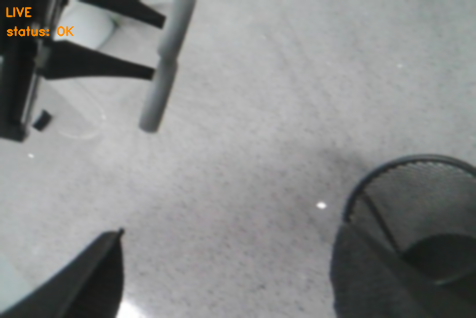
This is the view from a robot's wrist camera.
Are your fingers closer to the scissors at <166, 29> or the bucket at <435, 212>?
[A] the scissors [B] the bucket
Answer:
A
